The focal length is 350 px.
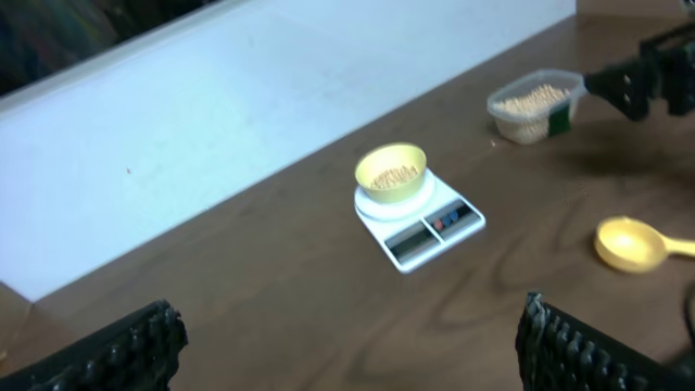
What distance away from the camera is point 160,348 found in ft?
0.285

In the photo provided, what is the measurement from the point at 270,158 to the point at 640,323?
2.413 ft

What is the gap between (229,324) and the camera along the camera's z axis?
54.6cm

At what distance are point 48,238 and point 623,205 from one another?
1.060m

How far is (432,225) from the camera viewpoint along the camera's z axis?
0.539 m

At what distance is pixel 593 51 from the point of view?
81.9cm

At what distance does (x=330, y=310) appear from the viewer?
0.505 metres

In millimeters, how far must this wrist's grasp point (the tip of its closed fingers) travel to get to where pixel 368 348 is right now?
381

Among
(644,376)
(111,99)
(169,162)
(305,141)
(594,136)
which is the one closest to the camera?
(644,376)

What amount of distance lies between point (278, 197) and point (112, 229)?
0.386 m

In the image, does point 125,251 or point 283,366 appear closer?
point 283,366

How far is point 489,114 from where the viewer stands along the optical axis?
75.9cm

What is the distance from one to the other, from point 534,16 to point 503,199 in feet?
2.309

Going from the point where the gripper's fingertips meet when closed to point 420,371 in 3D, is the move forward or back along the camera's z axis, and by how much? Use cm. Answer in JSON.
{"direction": "forward", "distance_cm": 30.4}

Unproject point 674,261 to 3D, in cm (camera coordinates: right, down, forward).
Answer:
(37.2, 7.5, 40.0)

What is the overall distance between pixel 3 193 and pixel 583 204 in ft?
3.365

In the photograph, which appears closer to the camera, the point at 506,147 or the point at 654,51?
the point at 654,51

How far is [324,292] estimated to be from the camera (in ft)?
1.752

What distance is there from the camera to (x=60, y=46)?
2.142ft

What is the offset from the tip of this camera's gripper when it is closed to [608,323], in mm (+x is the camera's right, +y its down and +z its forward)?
(278, 103, 279)

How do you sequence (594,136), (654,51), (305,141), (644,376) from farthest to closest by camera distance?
(305,141)
(594,136)
(654,51)
(644,376)

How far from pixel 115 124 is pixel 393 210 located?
581 millimetres

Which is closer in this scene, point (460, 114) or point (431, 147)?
point (431, 147)

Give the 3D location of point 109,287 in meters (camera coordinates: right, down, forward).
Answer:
(-0.504, 0.191, 0.730)

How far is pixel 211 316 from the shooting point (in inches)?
22.49

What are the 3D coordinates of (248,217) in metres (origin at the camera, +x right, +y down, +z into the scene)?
(-0.220, 0.047, 0.760)

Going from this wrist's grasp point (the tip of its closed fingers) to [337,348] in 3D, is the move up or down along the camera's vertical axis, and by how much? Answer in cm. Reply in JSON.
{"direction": "down", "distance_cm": 16.3}
